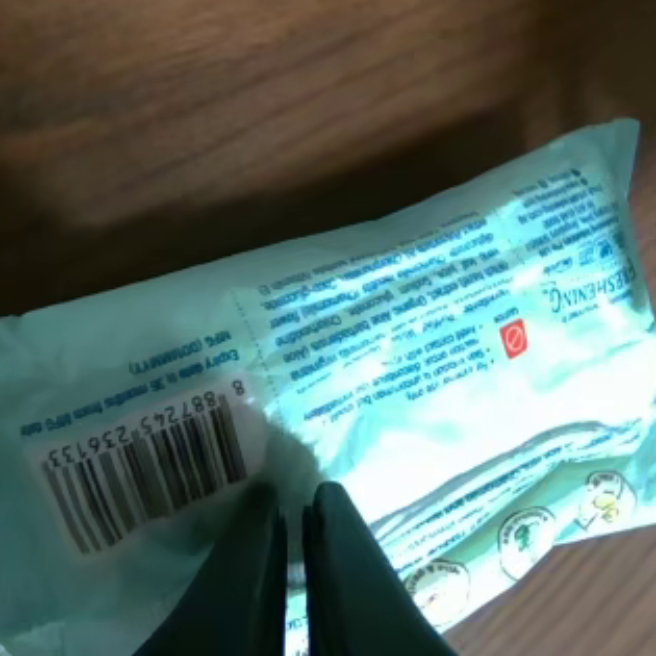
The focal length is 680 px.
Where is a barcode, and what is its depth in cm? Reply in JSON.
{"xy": [167, 467], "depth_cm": 8.2}
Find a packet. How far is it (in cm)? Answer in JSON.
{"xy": [409, 355], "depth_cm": 9.6}
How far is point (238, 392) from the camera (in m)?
0.09
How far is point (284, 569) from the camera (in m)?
0.08
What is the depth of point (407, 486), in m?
0.10
